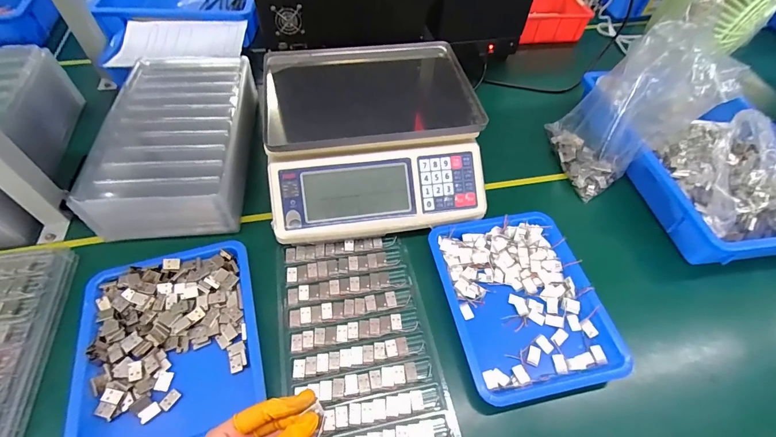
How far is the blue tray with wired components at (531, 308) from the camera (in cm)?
44.2
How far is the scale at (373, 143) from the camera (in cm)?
52.5
